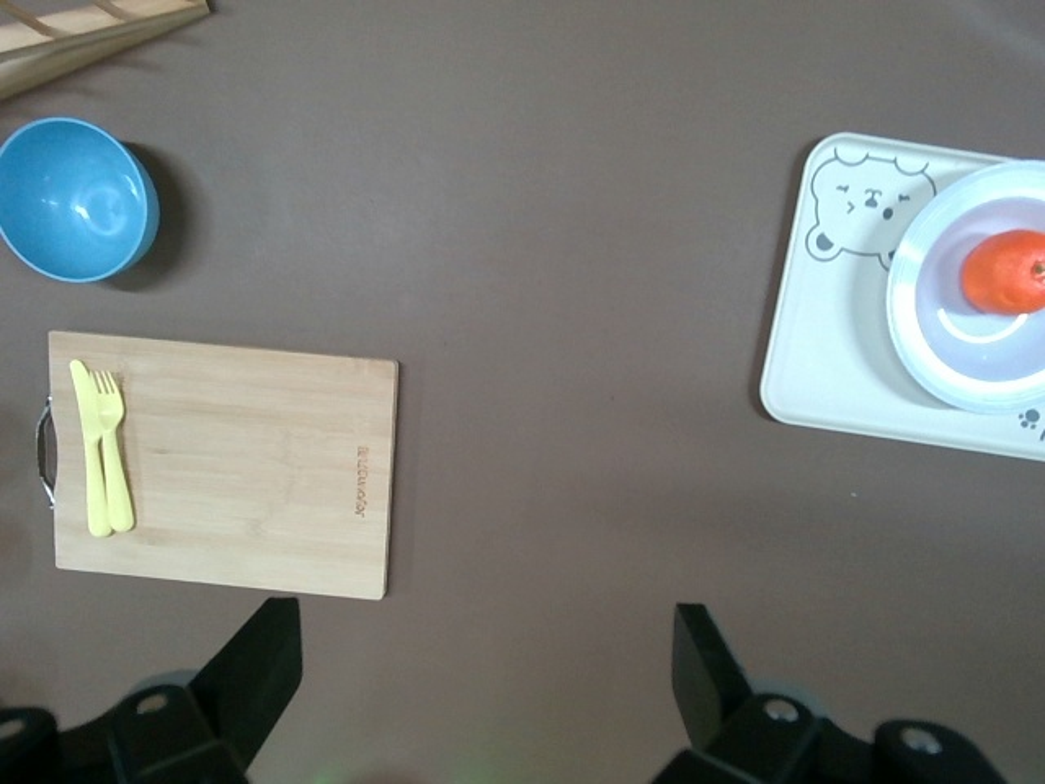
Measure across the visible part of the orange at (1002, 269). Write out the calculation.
True size ≈ 7.0 cm
Opposite edges: (1002, 232), (1002, 314)
Apparent size = 314 - 232 = 82 px
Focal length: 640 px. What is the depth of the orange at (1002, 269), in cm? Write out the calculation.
Distance = focal length × true size / apparent size = 640 × 7.0 / 82 = 54.6 cm
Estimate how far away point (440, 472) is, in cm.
61.9
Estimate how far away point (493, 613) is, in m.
0.641
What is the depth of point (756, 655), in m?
0.644
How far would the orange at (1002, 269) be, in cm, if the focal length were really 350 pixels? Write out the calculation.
Distance = focal length × true size / apparent size = 350 × 7.0 / 82 = 29.9 cm
